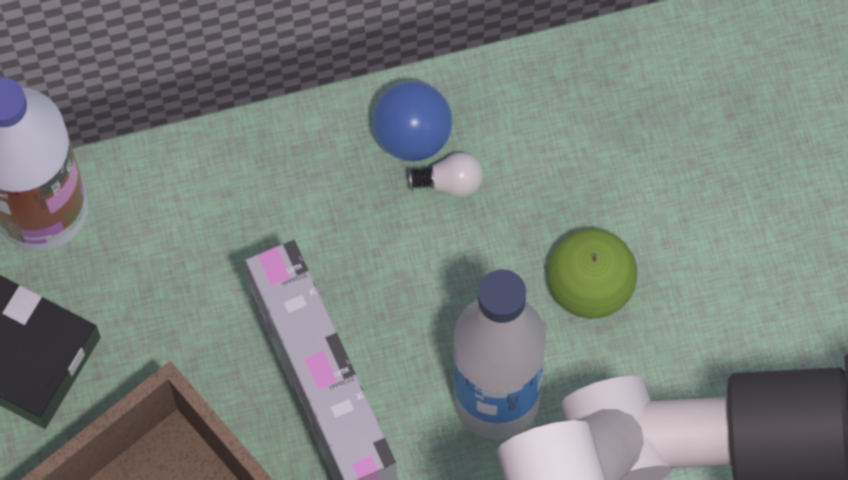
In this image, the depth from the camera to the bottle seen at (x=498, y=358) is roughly 194 cm.
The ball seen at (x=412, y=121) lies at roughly 211 cm from the camera.
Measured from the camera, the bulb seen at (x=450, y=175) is 213 cm away.
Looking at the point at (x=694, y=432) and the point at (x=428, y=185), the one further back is the point at (x=428, y=185).
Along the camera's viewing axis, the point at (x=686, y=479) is 208 cm out.
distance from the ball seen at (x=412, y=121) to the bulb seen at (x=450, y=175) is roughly 5 cm
